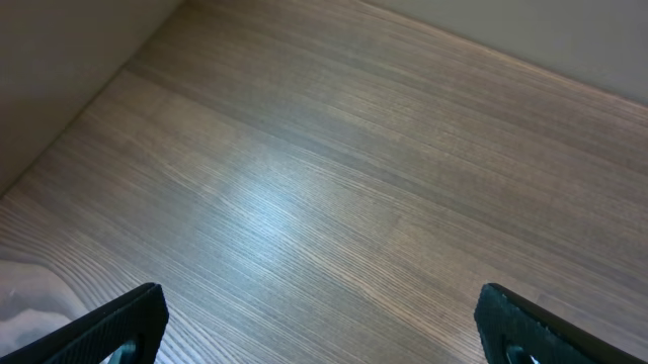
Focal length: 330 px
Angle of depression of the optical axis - 68°
